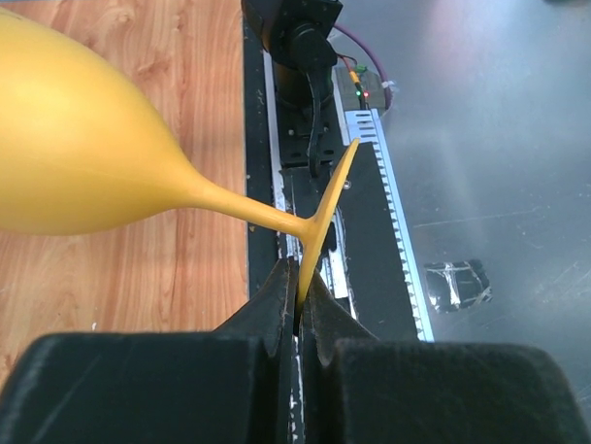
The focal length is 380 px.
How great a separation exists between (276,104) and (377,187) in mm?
158

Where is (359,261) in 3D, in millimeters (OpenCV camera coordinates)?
(61, 38, 358)

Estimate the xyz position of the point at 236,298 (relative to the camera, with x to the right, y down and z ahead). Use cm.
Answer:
(-5.4, 7.0, 34.6)

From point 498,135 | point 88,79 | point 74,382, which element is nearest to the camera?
point 74,382

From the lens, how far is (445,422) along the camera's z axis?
0.098ft

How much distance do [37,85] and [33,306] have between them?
0.301m

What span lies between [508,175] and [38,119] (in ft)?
1.378

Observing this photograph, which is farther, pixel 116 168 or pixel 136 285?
pixel 136 285

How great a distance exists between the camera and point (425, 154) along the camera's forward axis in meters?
0.415

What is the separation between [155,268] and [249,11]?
25.5cm

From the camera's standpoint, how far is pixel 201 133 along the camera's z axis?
434 mm

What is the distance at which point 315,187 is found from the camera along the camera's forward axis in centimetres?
40.0

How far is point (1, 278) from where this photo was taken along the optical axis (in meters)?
0.356

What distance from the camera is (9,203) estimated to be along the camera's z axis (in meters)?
0.119

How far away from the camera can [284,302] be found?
99 millimetres

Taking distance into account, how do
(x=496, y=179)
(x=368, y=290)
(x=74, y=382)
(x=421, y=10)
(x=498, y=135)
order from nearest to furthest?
(x=74, y=382) < (x=368, y=290) < (x=496, y=179) < (x=498, y=135) < (x=421, y=10)

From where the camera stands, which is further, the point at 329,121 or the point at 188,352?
the point at 329,121

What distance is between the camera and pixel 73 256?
36.6 cm

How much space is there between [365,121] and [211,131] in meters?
0.178

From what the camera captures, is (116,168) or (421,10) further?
(421,10)

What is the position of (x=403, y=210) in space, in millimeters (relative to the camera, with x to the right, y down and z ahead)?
(109, -12, 383)

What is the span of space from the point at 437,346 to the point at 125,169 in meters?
0.120

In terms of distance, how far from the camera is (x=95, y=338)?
0.114 ft
